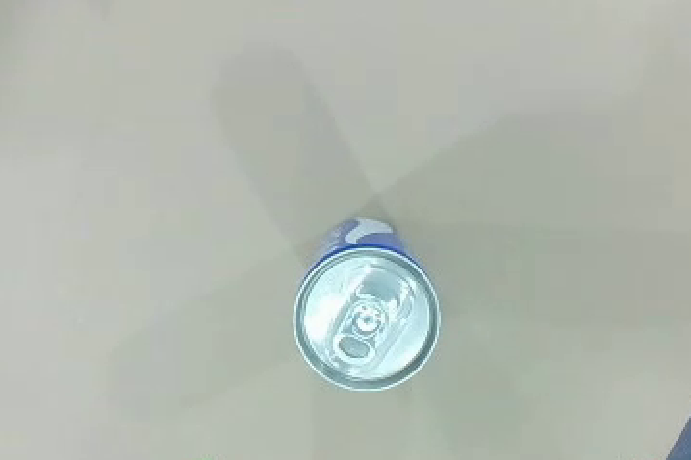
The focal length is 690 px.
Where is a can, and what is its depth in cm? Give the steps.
Pixel: (364, 305)
Endpoints: (303, 353), (419, 268)
Size in pixels = sqrt((419 - 303)**2 + (353 - 268)**2) = 144 px
True size ~ 5.3 cm
Depth = focal length * true size / size in pixels = 690 * 5.3 / 144 = 25.4 cm
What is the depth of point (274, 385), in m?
0.383
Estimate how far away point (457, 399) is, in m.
0.398
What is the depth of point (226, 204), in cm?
35.9
